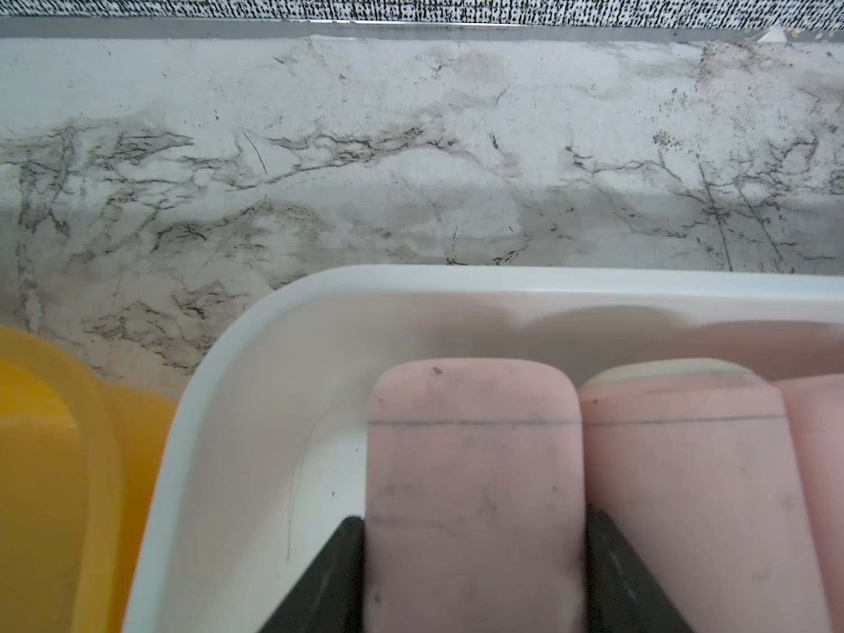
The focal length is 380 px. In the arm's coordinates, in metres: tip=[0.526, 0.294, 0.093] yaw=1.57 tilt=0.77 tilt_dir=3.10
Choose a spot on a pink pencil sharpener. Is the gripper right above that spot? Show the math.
Pink pencil sharpener: pixel (473, 467)
Spot straight below the gripper: (472, 542)
Offset right in the picture ≈ -0.001 m
Offset up in the picture ≈ 0.017 m
Picture right, in the arm's axes = (cos(yaw), sin(yaw)) = (cos(1.57), sin(1.57)) = (0.001, 1.000)
Picture up, in the arm's axes = (-sin(yaw), cos(yaw)) = (-1.000, 0.001)
Move = offset right × picture right + offset up × picture up = -0.001 × (0.001, 1.000) + 0.017 × (-1.000, 0.001) = (-0.017, -0.001) m
New position = tip + move = (0.526, 0.294) + (-0.017, -0.001) = (0.509, 0.293) m
Distance to move = √((-0.017)² + (-0.001)²) = 0.017 m
Lined up (within 0.02 m)? 0.017 < 0.02, so yes
